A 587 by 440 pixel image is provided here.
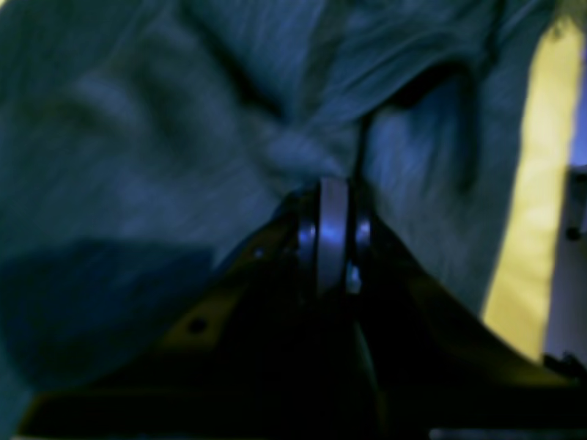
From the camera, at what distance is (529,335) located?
19.7 centimetres

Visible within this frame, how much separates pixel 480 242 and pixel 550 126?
15.6 centimetres

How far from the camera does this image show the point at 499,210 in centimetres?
18.4

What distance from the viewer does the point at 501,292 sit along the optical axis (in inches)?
7.66

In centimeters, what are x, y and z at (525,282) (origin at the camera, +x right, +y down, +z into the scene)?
(15.6, 4.2, 20.7)

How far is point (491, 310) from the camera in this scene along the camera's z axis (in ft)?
0.61

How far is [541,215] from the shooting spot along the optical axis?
0.749 ft

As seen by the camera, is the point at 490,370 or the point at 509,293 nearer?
the point at 490,370

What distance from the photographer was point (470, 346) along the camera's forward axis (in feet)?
0.19

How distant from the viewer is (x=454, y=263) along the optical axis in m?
0.17

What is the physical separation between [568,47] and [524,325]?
0.26 metres

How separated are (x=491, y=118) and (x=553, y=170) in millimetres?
107

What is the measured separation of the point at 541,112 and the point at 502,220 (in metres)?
0.13

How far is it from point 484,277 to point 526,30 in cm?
17.7

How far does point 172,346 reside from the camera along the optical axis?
62 millimetres

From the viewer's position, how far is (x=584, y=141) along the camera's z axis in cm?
98.3

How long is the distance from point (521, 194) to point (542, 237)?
37mm

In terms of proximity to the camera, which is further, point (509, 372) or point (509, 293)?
point (509, 293)

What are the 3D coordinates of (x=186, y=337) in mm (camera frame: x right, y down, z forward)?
(-20, 22, 64)

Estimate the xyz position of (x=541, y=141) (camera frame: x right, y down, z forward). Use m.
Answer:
(0.194, -0.062, 0.242)
